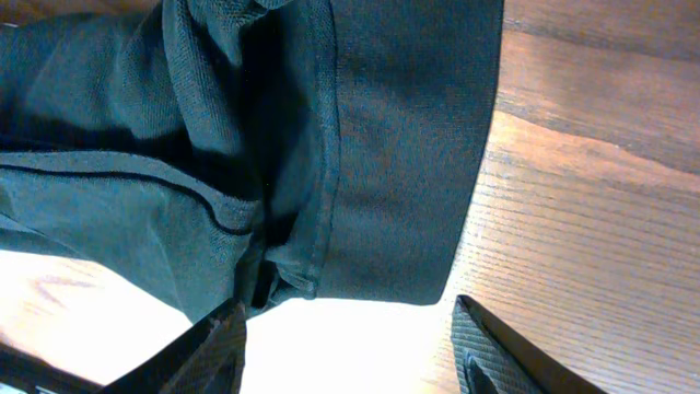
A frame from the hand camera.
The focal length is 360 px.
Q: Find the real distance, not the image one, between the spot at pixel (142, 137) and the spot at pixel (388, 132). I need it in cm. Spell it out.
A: Ten centimetres.
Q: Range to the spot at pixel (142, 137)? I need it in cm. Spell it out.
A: Fifteen centimetres.
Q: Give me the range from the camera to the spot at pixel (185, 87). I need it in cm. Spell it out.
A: Thirteen centimetres.
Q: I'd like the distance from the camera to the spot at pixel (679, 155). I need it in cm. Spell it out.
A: Thirteen centimetres.
